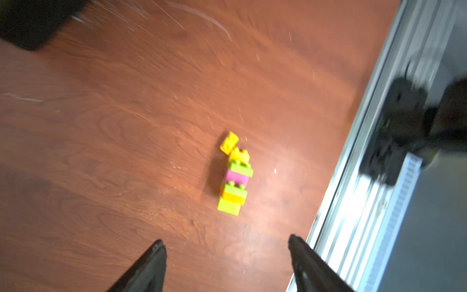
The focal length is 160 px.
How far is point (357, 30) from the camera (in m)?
0.336
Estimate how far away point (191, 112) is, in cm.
29.6
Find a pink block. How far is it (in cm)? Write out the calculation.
Position in the image: (239, 178)
Edge pixels: (225, 175), (247, 183)
Span in the image = √((247 - 225)² + (183 - 175)²) = 23 px
Physical span ≈ 3.7 cm
Depth = focal length × physical span / span in the image = 160 × 3.7 / 23 = 25.7 cm
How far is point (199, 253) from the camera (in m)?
0.293
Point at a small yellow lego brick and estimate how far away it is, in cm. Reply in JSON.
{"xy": [229, 143], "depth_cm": 28.6}
